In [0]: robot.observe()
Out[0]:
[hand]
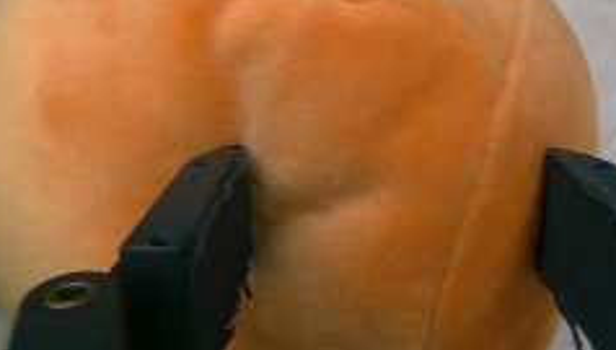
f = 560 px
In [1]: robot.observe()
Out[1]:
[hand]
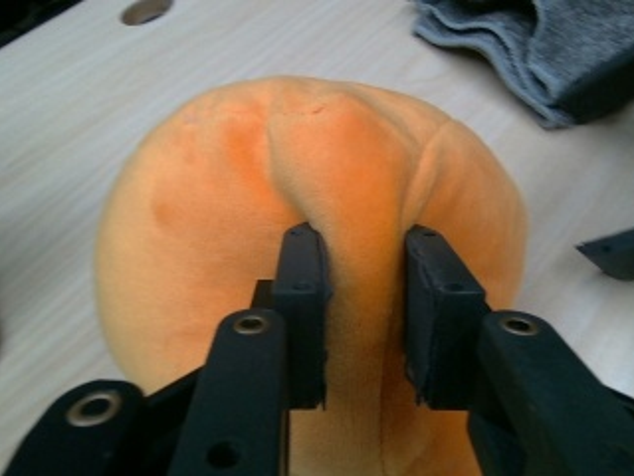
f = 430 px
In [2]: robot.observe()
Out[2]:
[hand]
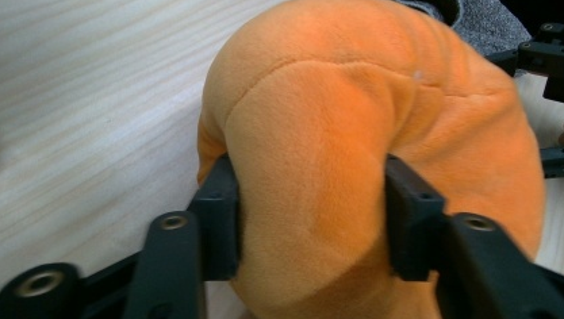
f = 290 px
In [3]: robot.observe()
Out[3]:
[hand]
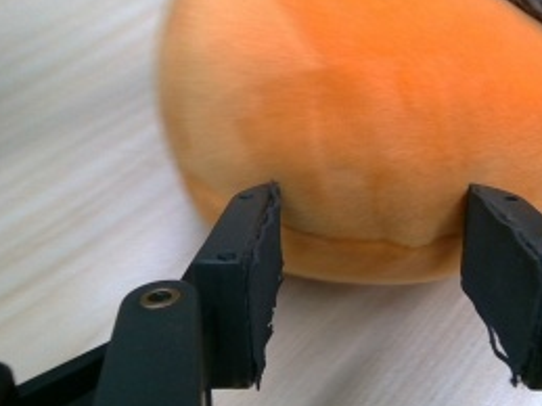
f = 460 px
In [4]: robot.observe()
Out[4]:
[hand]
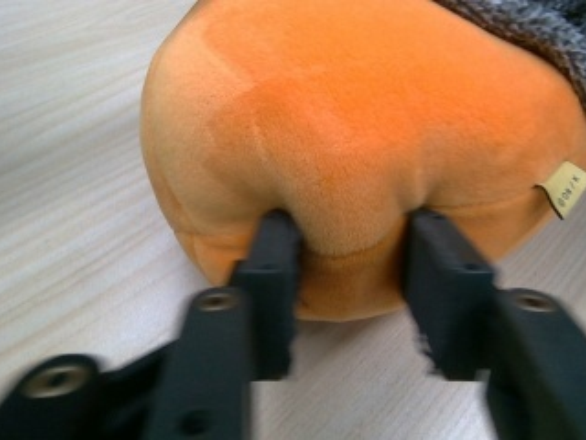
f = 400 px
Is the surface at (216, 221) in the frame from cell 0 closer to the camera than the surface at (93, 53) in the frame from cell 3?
Yes
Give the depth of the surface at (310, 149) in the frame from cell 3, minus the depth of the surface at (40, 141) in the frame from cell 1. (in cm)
-19.8 cm
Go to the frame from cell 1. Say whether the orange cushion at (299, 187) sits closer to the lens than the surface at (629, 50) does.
Yes
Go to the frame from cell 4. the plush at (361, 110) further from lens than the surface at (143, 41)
No
